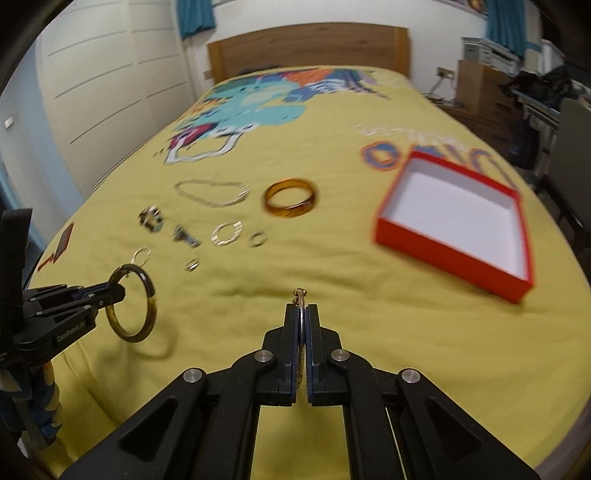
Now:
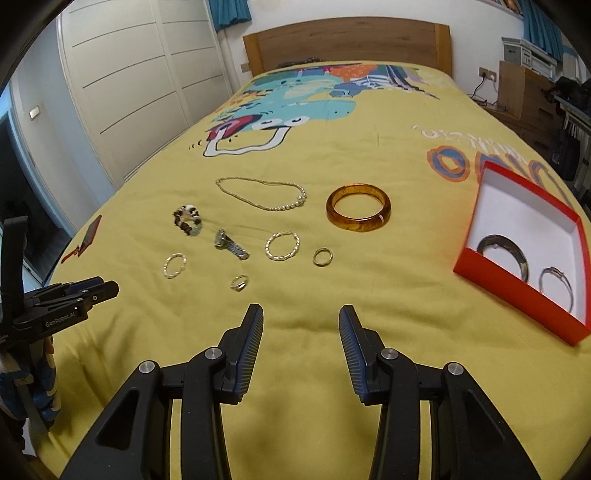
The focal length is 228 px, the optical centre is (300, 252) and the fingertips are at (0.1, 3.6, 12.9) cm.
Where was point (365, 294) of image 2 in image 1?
[290, 264]
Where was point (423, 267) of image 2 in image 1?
[343, 240]
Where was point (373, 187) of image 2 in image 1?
[303, 180]
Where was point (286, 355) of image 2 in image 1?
[227, 317]
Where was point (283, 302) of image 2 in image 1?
[225, 275]
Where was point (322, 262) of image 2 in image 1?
[256, 243]
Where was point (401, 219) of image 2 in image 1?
[327, 204]
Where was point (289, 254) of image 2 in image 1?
[230, 239]
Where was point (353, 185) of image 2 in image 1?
[287, 180]
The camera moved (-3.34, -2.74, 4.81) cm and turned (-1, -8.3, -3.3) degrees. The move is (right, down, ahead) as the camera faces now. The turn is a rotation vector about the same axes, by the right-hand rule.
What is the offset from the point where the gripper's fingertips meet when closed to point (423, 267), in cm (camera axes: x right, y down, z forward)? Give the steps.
In image 1: (343, 240)
Lens distortion: too large to triangulate
Depth by eye ~ 19.5 cm
Right of the camera ~ 11.8 cm
Down from the camera ~ 1.5 cm
From the fingertips = (right, down, depth) - fingertips = (11.8, 1.5, 19.5) - (0.1, 3.6, 12.9) = (11.7, -2.1, 6.6) cm
Between the fingers? no
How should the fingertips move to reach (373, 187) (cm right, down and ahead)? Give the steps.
In image 1: (303, 180)
Lens distortion: too large to triangulate
Depth by eye ~ 26.8 cm
Right of the camera ~ 9.1 cm
Down from the camera ~ -8.2 cm
From the fingertips = (right, down, depth) - fingertips = (9.1, -8.2, 26.8) - (0.1, 3.6, 12.9) = (9.0, -11.8, 13.9) cm
Between the fingers? no
